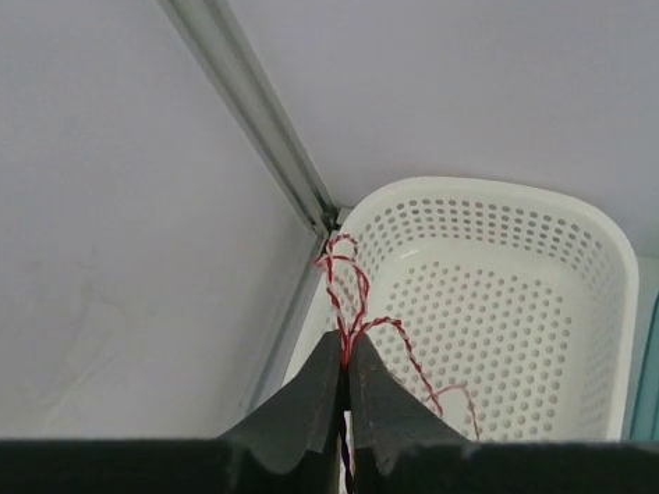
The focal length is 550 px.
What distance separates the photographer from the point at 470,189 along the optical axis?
0.46m

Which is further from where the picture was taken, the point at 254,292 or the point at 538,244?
the point at 254,292

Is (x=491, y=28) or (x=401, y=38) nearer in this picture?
(x=491, y=28)

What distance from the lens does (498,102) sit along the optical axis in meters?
0.38

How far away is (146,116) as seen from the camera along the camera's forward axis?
0.39 m

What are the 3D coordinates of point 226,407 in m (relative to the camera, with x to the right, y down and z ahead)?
(-0.103, 0.160, 0.541)

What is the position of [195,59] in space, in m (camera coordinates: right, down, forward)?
(-0.098, -0.138, 0.415)

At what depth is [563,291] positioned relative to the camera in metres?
0.48

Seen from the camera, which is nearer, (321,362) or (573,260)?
(321,362)

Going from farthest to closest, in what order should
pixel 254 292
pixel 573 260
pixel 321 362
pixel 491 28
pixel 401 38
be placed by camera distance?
1. pixel 254 292
2. pixel 573 260
3. pixel 401 38
4. pixel 491 28
5. pixel 321 362

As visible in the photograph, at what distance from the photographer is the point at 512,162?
0.43 meters

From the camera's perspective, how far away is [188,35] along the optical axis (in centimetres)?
39.8

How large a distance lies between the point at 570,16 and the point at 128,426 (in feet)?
1.35

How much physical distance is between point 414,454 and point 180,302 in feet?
1.45

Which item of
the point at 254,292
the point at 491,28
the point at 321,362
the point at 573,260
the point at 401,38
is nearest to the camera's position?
the point at 321,362

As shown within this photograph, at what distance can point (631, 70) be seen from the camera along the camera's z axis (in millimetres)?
314

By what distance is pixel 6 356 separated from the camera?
0.32m

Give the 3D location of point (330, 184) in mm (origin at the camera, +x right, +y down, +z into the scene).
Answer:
(2, -65, 579)

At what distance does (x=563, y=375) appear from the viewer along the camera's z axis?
1.461 ft

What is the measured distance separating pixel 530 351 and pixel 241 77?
33.0 cm

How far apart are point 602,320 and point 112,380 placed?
378mm

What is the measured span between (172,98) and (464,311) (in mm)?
303

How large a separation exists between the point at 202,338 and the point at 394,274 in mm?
190
